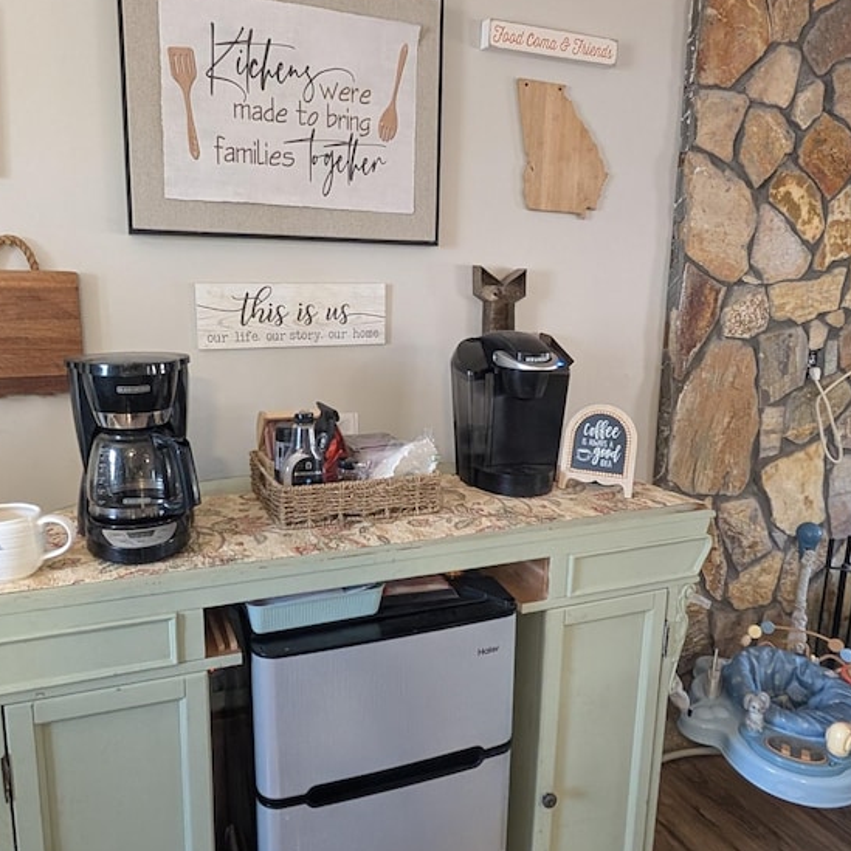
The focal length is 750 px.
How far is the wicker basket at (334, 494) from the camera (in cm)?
131.7
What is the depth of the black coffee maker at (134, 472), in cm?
115.0
